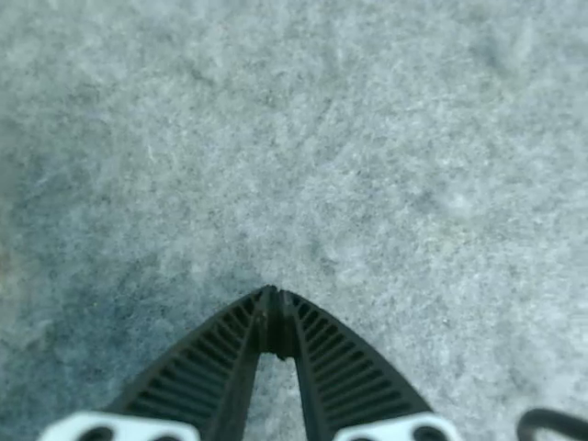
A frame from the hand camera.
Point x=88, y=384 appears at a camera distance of 5.3 in.
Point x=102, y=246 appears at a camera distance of 5.6 in.
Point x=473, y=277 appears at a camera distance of 5.3 in.
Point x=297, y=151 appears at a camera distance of 5.7 in.
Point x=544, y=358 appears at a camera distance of 5.1 in.
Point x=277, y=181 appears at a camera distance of 5.6 in.
